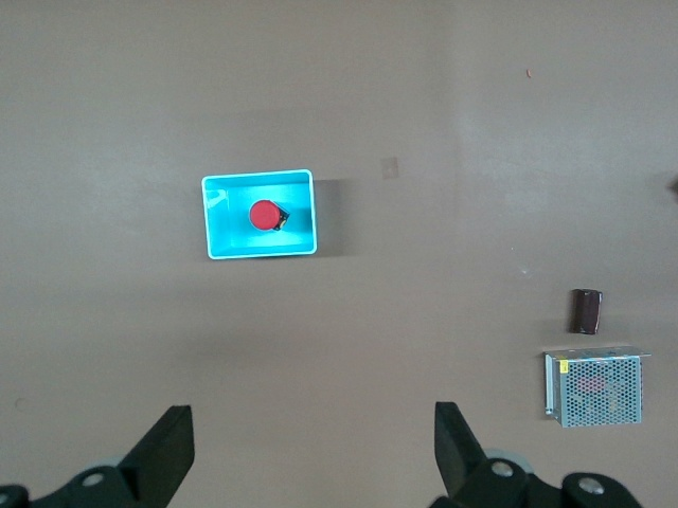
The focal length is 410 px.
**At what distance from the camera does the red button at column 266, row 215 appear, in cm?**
Close to 52.3 centimetres.

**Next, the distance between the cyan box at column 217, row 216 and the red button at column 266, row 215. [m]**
Roughly 0.084 metres.

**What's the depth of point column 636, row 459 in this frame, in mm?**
The camera is 614 millimetres from point column 636, row 459.

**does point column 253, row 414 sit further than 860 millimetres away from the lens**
no

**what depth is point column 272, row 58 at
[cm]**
About 57.8 centimetres from the camera.

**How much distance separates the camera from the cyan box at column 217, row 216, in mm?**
The camera is 562 millimetres from the cyan box at column 217, row 216.

